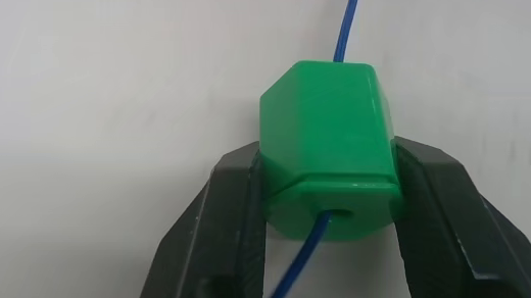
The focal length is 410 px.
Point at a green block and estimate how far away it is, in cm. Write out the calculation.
Pixel: (327, 146)
Opposite edges: (261, 155), (393, 145)
Size in the image = sqrt((393 - 261)^2 + (155 - 145)^2) = 132 px
True size: about 2.8 cm
Depth = focal length * true size / size in the image = 410 * 2.8 / 132 = 8.7 cm
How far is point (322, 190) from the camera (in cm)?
7.6
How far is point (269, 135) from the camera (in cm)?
8.9
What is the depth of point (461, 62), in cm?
12.2
